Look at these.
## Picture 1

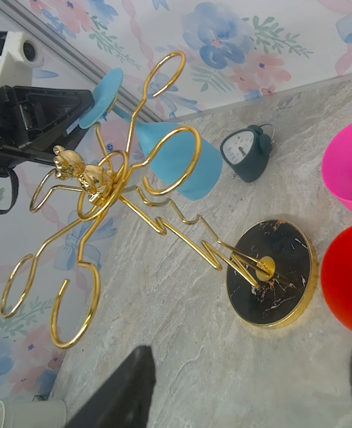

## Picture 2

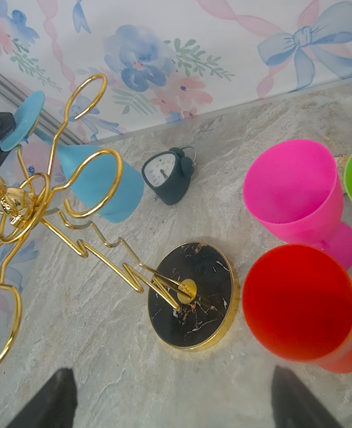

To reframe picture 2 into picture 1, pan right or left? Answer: Left.
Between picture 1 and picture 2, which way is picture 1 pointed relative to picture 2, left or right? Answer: Left.
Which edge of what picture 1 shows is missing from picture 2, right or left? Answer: Left.
